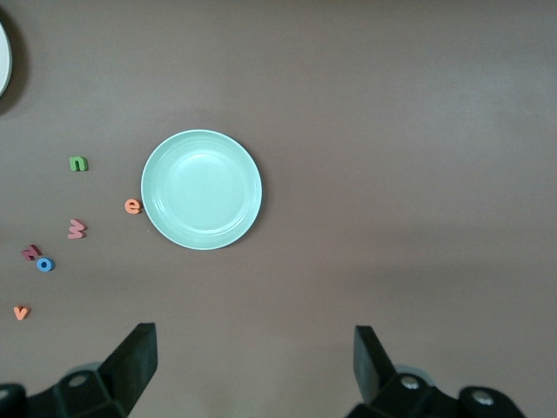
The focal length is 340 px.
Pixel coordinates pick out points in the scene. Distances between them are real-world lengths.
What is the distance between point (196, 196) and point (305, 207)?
0.19 metres

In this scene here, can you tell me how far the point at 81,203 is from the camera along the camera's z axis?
22.93 inches

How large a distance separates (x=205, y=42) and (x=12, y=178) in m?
0.41

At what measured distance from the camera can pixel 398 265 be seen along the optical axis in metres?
0.60

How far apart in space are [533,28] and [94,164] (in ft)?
2.48

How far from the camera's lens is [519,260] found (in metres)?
0.60

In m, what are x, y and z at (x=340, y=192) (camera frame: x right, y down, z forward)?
(0.103, -0.032, 0.579)

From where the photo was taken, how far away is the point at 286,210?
0.58 metres

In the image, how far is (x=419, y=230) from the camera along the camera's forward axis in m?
0.59

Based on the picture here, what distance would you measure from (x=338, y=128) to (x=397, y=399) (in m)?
0.51

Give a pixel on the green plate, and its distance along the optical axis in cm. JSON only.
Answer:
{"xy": [201, 191], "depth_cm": 57.5}

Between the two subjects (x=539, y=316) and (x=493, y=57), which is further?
(x=539, y=316)

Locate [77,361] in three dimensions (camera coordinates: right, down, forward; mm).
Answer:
(-389, 289, 636)

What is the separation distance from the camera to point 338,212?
1.921 ft

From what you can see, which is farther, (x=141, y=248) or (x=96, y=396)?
(x=141, y=248)

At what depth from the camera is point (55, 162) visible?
22.46 inches

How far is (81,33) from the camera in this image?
1.758 ft
